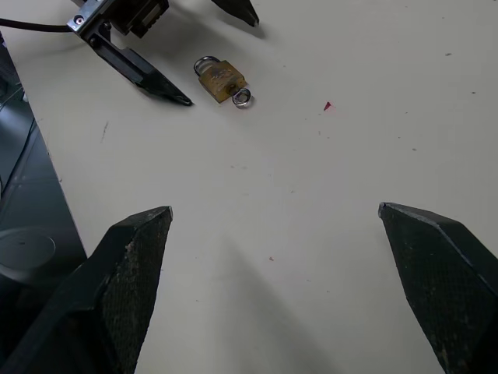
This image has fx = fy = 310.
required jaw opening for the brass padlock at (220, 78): 2.4 cm
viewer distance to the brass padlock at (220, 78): 20.1 cm
